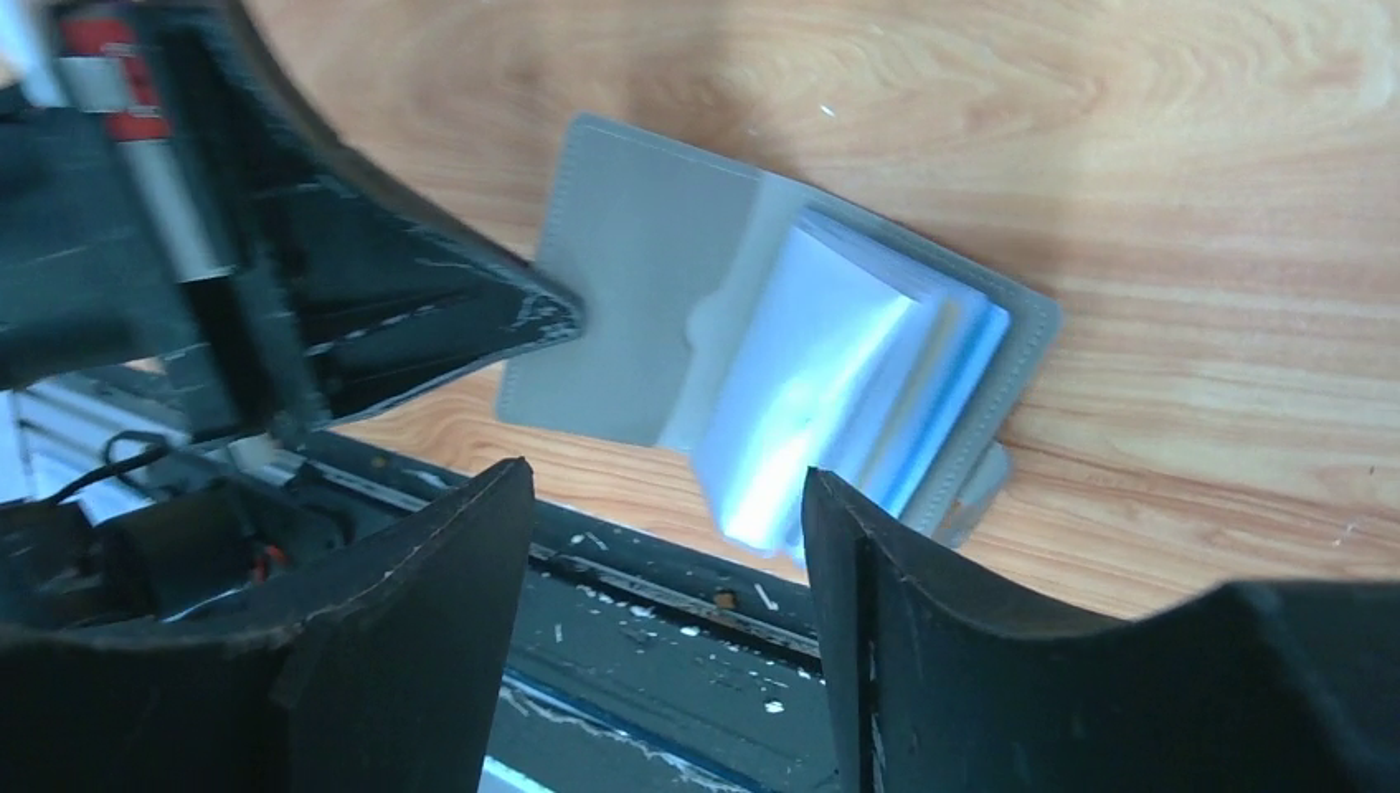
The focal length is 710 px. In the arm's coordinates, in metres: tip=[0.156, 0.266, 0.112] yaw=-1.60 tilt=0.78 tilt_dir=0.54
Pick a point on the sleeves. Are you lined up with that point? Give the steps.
Sleeves: pixel (824, 387)
Going straight down, the gripper lands at: (784, 404)
Gap right in the image ≈ 0.012 m
Gap up in the image ≈ 0.007 m
Image right, in the arm's axes = (cos(yaw), sin(yaw)) = (cos(-1.60), sin(-1.60)) = (-0.029, -1.000)
Image up, in the arm's axes = (-sin(yaw), cos(yaw)) = (1.000, -0.029)
Move = gap right × image right + gap up × image up = 0.012 × (-0.029, -1.000) + 0.007 × (1.000, -0.029) = (0.007, -0.012) m
Goal = tip + move = (0.156, 0.266) + (0.007, -0.012) = (0.163, 0.254) m
Length of the move = √(0.007² + (-0.012)²) = 0.014 m
Lined up (within 0.02 m)? 0.014 < 0.02, so yes
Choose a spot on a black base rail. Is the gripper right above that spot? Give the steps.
Black base rail: pixel (694, 638)
Going straight down, the gripper lands at: (784, 404)
Gap right in the image ≈ -0.052 m
Gap up in the image ≈ -0.113 m
Image right, in the arm's axes = (cos(yaw), sin(yaw)) = (cos(-1.60), sin(-1.60)) = (-0.029, -1.000)
Image up, in the arm's axes = (-sin(yaw), cos(yaw)) = (1.000, -0.029)
Move = gap right × image right + gap up × image up = -0.052 × (-0.029, -1.000) + (-0.113) × (1.000, -0.029) = (-0.111, 0.055) m
Goal = tip + move = (0.156, 0.266) + (-0.111, 0.055) = (0.045, 0.321) m
Length of the move = √((-0.111)² + 0.055²) = 0.124 m
Lined up (within 0.02 m)? 0.124 ≥ 0.02, so no
